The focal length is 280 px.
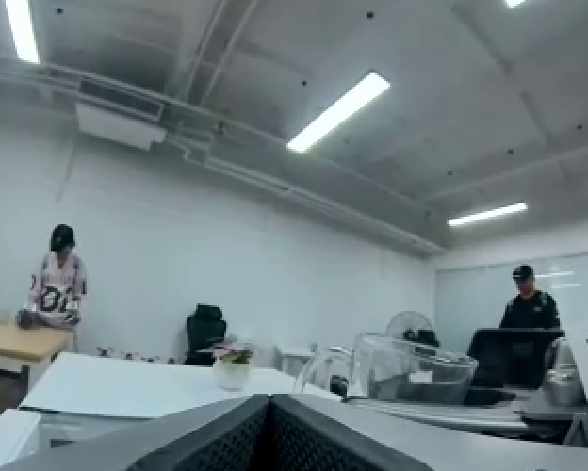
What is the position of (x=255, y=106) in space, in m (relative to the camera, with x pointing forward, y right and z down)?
(3.475, -0.465, -1.658)

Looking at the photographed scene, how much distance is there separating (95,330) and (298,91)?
363.7 cm

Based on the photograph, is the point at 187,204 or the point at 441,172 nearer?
the point at 187,204

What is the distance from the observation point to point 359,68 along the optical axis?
9.371ft

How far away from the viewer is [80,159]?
112.42 inches

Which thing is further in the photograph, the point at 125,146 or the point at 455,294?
the point at 455,294

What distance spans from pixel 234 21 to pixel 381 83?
4.863ft

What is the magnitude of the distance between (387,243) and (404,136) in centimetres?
211.0

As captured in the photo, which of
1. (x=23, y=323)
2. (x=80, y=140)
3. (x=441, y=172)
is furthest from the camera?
(x=441, y=172)

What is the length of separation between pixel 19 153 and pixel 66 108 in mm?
809

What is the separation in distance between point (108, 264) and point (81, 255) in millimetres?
326

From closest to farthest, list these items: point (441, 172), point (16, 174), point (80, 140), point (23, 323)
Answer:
point (23, 323) < point (16, 174) < point (80, 140) < point (441, 172)

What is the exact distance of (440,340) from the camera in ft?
16.557

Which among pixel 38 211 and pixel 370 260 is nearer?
pixel 38 211

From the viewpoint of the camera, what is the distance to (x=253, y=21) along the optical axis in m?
2.331

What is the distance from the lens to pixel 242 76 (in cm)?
299.2

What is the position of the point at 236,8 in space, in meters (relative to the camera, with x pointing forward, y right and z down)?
(2.168, -0.457, -2.046)

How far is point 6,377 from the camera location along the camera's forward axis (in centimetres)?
189.4

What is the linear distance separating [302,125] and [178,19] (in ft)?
6.806

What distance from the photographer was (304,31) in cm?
244.1

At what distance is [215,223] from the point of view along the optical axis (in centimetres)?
363.9

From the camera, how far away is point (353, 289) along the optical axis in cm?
465.1

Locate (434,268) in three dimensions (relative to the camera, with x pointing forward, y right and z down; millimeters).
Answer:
(5782, 2977, 662)
